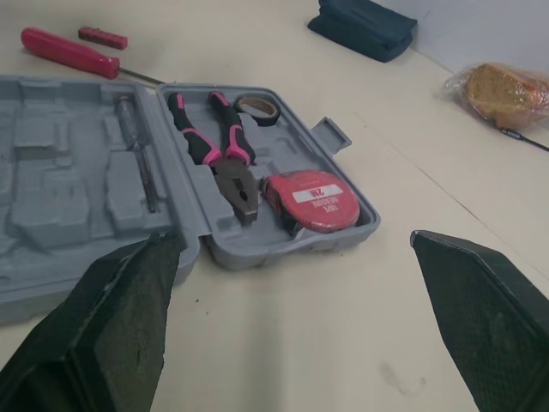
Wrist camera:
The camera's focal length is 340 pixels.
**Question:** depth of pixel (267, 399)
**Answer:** 146 mm

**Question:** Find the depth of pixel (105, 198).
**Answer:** 196 mm

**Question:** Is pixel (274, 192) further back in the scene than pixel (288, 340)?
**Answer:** Yes

